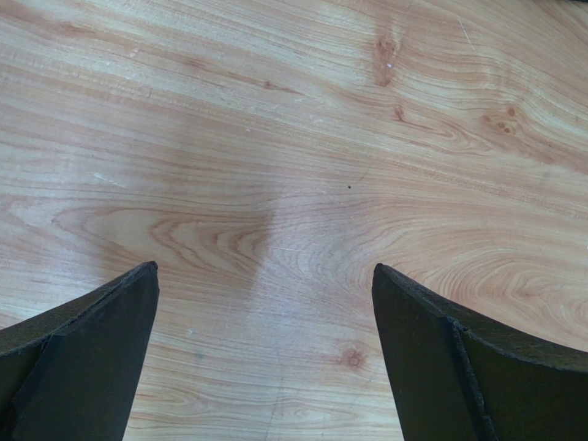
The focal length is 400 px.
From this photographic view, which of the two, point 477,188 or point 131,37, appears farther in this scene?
point 477,188

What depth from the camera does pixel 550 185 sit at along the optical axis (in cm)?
26.7

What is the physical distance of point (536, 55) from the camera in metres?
0.25

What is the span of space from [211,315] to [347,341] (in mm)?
81

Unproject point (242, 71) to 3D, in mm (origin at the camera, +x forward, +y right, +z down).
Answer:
(195, -26, -73)

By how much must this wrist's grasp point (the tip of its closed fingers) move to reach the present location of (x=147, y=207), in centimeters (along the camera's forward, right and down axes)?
(3.8, -5.9, -2.7)

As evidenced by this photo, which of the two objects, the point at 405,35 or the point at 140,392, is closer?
the point at 140,392

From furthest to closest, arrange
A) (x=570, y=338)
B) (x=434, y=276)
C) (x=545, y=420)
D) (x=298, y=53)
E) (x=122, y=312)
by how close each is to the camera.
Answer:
(x=570, y=338), (x=434, y=276), (x=298, y=53), (x=122, y=312), (x=545, y=420)

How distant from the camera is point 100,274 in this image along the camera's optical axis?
182 mm

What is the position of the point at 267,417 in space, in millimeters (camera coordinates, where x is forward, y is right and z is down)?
(217, -15, 109)

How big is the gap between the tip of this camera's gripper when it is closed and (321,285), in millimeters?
78

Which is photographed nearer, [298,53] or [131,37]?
[131,37]

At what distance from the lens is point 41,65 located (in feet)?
0.55

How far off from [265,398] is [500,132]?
0.685 feet

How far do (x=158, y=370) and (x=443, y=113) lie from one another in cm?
21.0

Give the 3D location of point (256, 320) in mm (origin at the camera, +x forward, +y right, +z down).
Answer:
(210, -20, 53)

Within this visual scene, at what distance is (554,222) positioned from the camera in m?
0.27

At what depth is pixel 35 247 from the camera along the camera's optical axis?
172 mm

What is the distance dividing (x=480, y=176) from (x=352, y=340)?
0.12 m

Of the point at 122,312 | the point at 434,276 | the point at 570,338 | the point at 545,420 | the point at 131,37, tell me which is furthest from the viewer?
the point at 570,338

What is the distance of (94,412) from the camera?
0.287ft

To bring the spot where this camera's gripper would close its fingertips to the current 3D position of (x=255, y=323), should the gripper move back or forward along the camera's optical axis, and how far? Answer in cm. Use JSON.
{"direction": "forward", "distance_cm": 6.1}

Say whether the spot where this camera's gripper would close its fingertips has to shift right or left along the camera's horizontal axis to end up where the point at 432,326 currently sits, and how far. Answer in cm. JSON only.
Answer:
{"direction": "right", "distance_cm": 4.6}

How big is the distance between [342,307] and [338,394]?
0.170 feet

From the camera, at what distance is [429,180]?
236 millimetres

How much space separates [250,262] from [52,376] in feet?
0.46

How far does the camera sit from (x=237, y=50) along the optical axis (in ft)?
0.63
